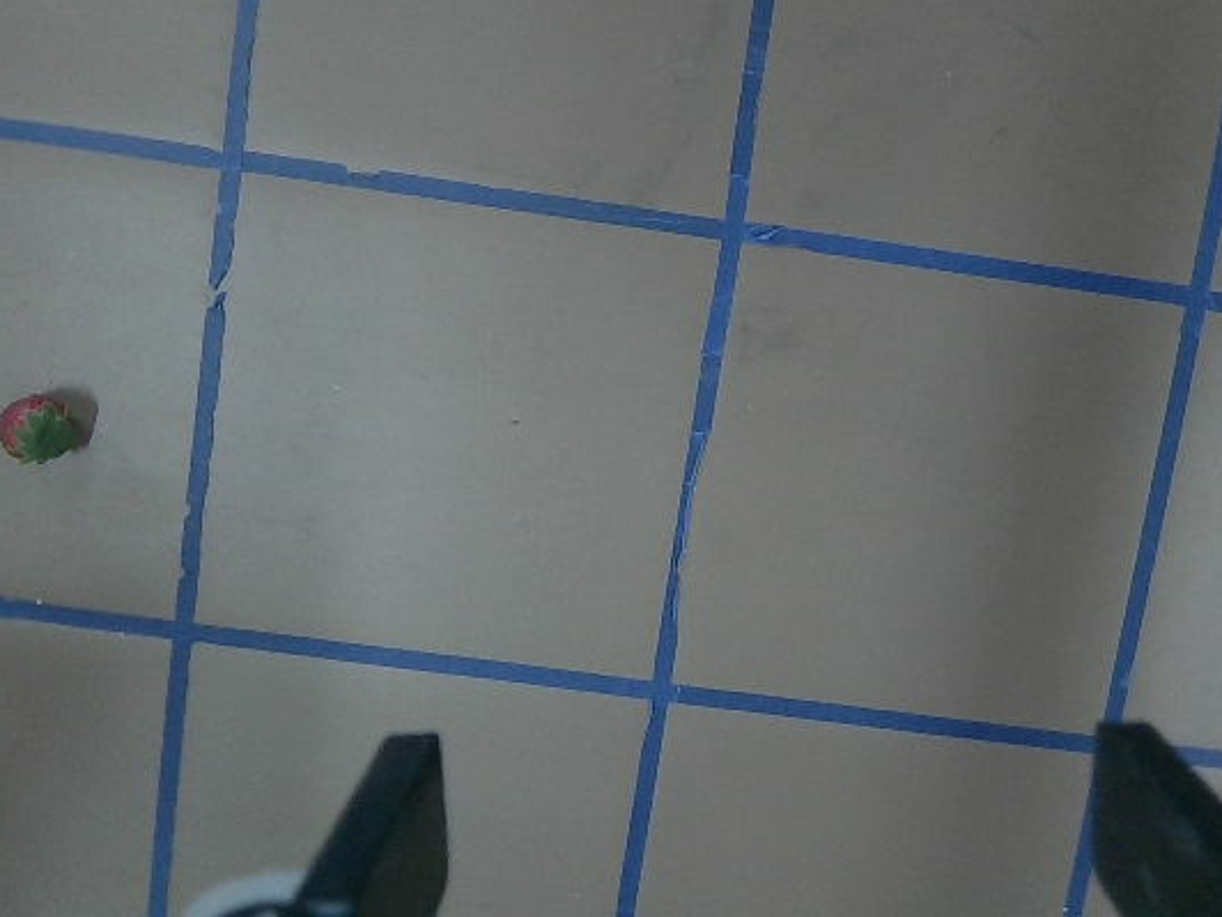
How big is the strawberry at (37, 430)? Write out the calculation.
Real size ≈ 3.3 cm
Edge pixels: (21, 397), (52, 459)
Size in pixels = √((52 − 21)² + (459 − 397)²) = 69 px
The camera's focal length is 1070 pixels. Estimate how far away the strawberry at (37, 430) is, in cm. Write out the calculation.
Depth = focal length × real size / size in pixels = 1070 × 3.3 / 69 = 51.2 cm
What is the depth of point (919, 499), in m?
0.545
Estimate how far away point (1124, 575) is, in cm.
55.4
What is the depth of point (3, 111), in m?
0.507
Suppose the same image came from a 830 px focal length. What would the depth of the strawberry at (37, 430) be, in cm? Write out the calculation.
Depth = focal length × real size / size in pixels = 830 × 3.3 / 69 = 39.7 cm
